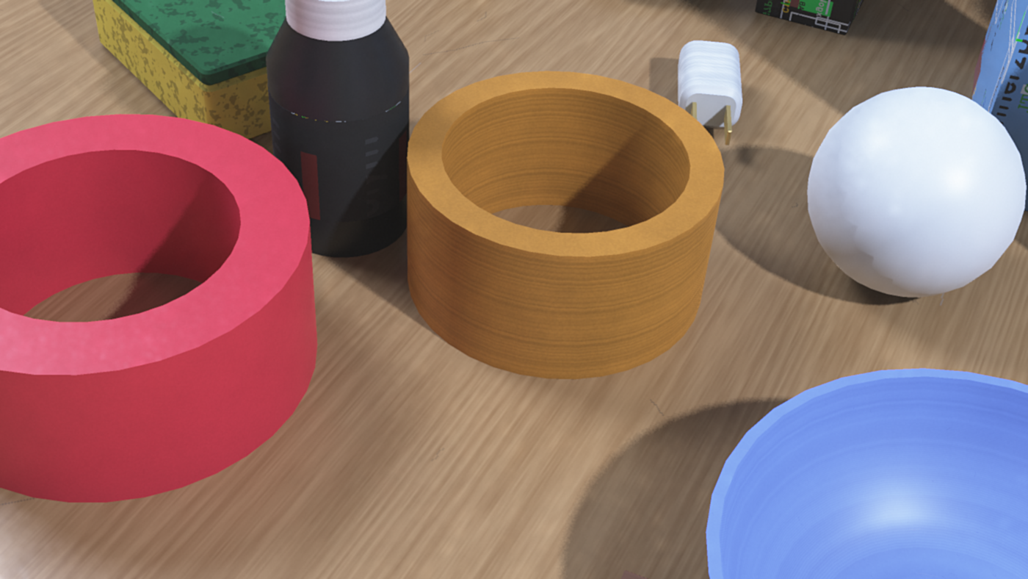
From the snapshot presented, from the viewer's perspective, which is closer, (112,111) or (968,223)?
(968,223)

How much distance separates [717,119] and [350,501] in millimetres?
222

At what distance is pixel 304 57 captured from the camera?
391mm

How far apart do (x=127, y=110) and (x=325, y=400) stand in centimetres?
17.1

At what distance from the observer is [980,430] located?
0.35m

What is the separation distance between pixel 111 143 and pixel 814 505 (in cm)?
22.8

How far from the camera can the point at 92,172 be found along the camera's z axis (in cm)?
39.4

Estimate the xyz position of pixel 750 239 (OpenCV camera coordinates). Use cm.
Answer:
(8.1, -1.7, 45.2)

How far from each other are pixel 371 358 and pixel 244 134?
0.399 ft

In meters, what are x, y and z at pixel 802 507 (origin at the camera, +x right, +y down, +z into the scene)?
(0.075, 0.057, 0.341)

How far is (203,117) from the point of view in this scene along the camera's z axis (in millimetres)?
466

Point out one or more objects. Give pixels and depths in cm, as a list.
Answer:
- ball [916, 192]: 38.8 cm

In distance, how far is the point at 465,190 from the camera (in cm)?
43.7

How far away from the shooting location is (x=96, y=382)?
1.059 ft

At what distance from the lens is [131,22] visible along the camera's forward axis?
1.597ft

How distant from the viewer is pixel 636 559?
0.35 meters

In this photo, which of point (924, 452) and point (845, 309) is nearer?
point (924, 452)

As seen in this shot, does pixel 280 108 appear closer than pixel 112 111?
Yes
